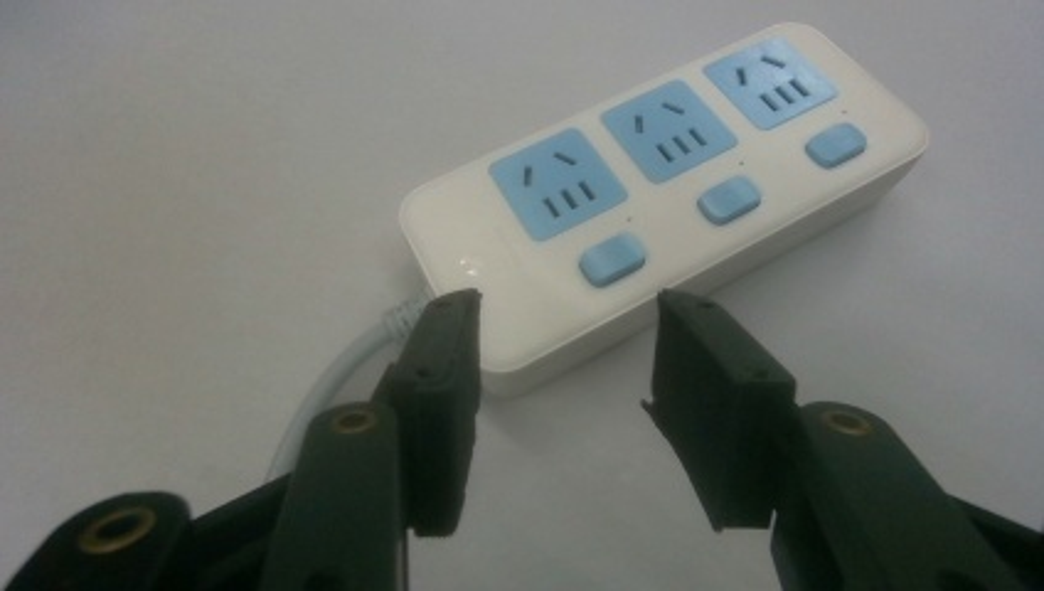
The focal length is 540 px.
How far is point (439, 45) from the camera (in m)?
0.241
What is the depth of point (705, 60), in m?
0.190
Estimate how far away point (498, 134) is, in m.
0.218
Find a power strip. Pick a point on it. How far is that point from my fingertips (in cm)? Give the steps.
Where the fingertips would meet: at (563, 336), depth ≈ 11.2 cm
Power strip: at (661, 190), depth ≈ 16.7 cm
Ahead = object depth - fingertip depth = 16.7 - 11.2 = 5.5 cm
Right of the fingertips ≈ 3.5 cm
Down from the fingertips ≈ -4.1 cm
Total distance = sqrt(ahead^2 + right^2 + down^2) = sqrt(5.5^2 + 3.5^2 + (-4.1)^2) = 7.7 cm
